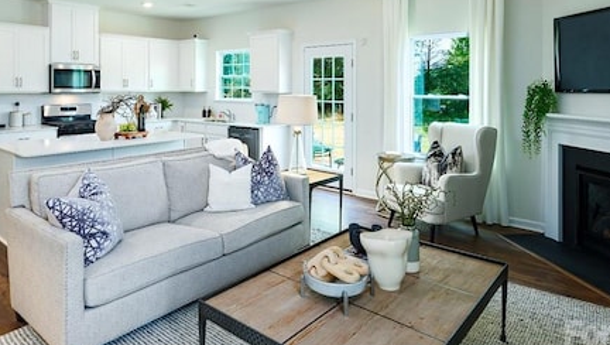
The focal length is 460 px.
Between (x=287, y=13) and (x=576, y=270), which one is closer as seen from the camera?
(x=576, y=270)

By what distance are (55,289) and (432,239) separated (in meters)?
3.03

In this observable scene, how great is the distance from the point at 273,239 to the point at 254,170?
0.56 m

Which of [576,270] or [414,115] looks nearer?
[576,270]

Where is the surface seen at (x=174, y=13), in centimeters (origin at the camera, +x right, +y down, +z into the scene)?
(-210, -255, 701)

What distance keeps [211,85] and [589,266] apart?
5.78m

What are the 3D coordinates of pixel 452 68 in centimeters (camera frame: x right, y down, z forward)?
(164, -117, 524)

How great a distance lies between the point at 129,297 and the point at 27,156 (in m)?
1.77

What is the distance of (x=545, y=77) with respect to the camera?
454 cm

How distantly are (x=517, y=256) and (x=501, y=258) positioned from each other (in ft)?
0.50

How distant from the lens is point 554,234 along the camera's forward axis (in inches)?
175

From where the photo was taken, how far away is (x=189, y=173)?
3.30 meters

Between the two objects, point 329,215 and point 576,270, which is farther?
point 329,215

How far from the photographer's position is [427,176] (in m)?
4.49

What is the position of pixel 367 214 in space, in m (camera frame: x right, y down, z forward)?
(0.68, 0.45, 5.16)

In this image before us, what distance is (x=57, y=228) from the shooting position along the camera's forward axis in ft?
7.21

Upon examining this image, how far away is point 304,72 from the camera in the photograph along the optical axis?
6.35 m

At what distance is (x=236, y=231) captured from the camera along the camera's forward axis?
293cm

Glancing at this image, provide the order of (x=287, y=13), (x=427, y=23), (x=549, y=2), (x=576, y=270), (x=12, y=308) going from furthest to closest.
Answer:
(x=287, y=13) → (x=427, y=23) → (x=549, y=2) → (x=576, y=270) → (x=12, y=308)

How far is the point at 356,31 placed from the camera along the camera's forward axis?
18.9ft

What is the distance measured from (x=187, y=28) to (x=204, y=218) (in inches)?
224

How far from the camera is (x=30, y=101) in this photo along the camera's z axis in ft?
19.2

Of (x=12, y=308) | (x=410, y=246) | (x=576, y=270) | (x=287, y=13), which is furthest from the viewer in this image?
(x=287, y=13)
